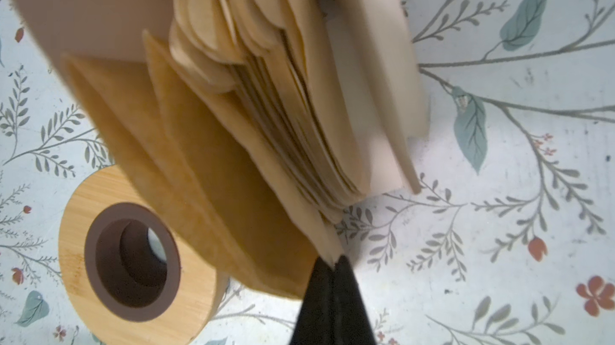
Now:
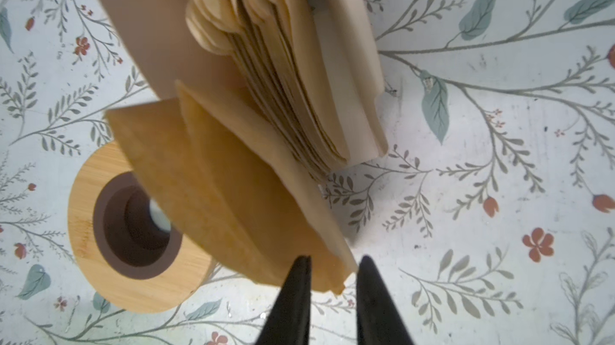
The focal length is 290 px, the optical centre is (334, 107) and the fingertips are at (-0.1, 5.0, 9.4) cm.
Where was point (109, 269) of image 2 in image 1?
[102, 308]
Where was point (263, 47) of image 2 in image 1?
[269, 82]
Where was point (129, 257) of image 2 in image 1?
[123, 296]
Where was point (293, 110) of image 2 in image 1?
[308, 156]
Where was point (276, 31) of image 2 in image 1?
[285, 63]
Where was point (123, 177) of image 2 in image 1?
[115, 208]
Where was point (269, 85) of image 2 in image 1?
[280, 127]
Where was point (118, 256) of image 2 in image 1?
[112, 295]
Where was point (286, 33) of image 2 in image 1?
[298, 65]
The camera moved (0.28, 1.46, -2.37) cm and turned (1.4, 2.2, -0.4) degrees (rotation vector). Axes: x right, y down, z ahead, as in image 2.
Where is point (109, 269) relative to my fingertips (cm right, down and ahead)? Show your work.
Same point in image 1: (102, 308)
Lens distortion: small
Without the rotation = (102, 308) rotated by (-1.4, -2.2, 0.4) degrees = (77, 324)
Parallax in y = 324 − 269 = 55 px
Pixels from centre = 324 − 107 = 217 px
Depth = (focal length × move down − pixels from centre × move ahead) / parallax = (290 × 1.46 − 217 × (-2.37)) / 55 = (423.4 − (-514.29)) / 55 = 937.69 / 55 = 17.0 cm
Right of the camera ≈ -13.2 cm
Down from the camera ≈ 9.0 cm
Offset = (right, down, depth) − fingertips = (-13.2, 9.0, 17.0) − (-0.1, 5.0, 9.4) = (-13.1, 4.0, 7.6) cm
Would the fingertips close on that exact spot? no
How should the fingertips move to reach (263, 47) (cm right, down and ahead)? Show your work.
Same point in image 1: (269, 82)
Lens distortion: small
Without the rotation = (269, 82) rotated by (-1.4, -2.2, 0.4) degrees = (257, 88)
Parallax in y = 88 − 47 = 41 px
Pixels from centre = 88 − 107 = -19 px
Depth = (focal length × move down − pixels from centre × move ahead) / parallax = (290 × 1.46 − (-19) × (-2.37)) / 41 = (423.4 − 45.03) / 41 = 378.37 / 41 = 9.2 cm
Right of the camera = (x − centre x) × depth / focal length = (263 − 334) × 9.2 / 290 = -2.3 cm
Down from the camera = (y − centre y) × depth / focal length = (47 − 107) × 9.2 / 290 = -1.9 cm
Offset = (right, down, depth) − fingertips = (-2.3, -1.9, 9.2) − (-0.1, 5.0, 9.4) = (-2.2, -6.9, -0.2) cm
Would the fingertips close on that exact spot? no
